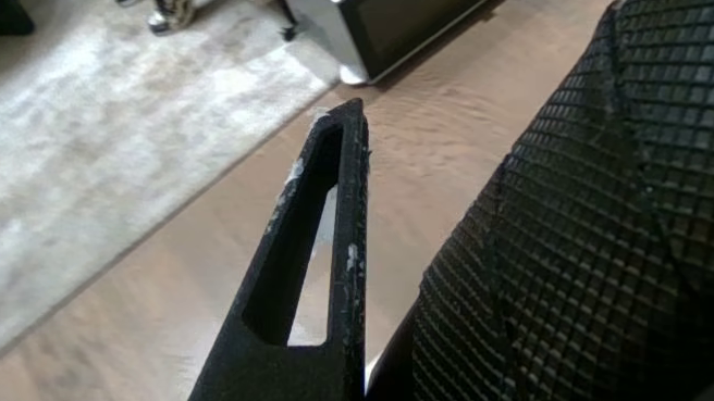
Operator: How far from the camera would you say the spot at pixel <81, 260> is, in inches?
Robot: Depth: 67.9 in.
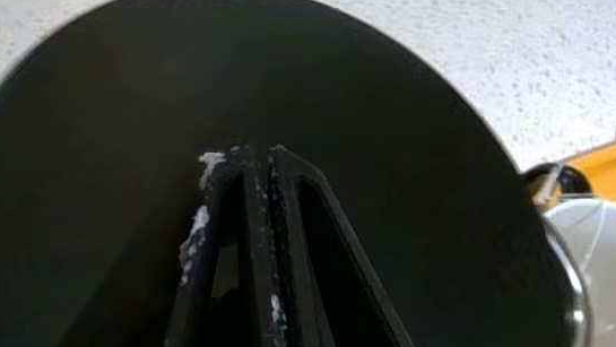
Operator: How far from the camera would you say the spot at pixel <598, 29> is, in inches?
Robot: Depth: 19.0 in.
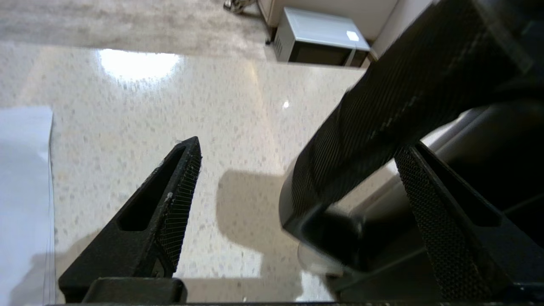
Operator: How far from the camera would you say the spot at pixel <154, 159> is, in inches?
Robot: Depth: 8.4 in.
